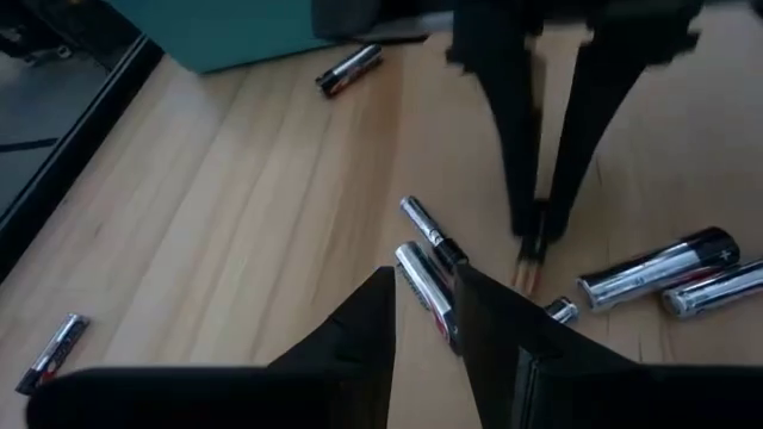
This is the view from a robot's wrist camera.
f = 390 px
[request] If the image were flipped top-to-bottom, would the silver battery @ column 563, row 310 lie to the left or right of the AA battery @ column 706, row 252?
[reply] Left
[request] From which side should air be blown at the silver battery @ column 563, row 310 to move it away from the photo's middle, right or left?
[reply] Left
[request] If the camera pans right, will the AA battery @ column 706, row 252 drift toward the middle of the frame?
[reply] Yes
